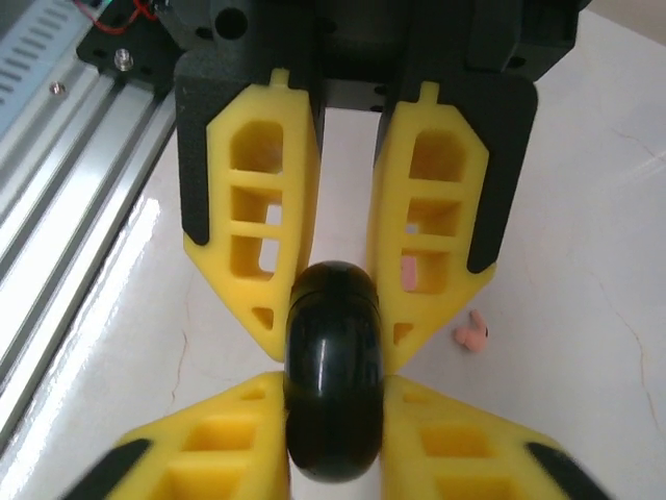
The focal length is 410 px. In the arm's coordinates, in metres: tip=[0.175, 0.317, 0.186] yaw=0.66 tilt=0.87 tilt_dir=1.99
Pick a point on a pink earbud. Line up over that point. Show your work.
Pink earbud: pixel (470, 335)
Spot straight below the gripper: (336, 396)
Error right in the image ≈ 0.145 m
Error up in the image ≈ 0.047 m
Image right, in the arm's axes = (cos(yaw), sin(yaw)) = (cos(0.66), sin(0.66)) = (0.790, 0.613)
Image up, in the arm's axes = (-sin(yaw), cos(yaw)) = (-0.613, 0.790)
Move = error right × image right + error up × image up = 0.145 × (0.790, 0.613) + 0.047 × (-0.613, 0.790) = (0.086, 0.126) m
New position = tip + move = (0.175, 0.317) + (0.086, 0.126) = (0.261, 0.443) m
Distance to move = √(0.086² + 0.126²) = 0.153 m
Lined up before the move (within 0.02 m)? 0.153 ≥ 0.02, so no
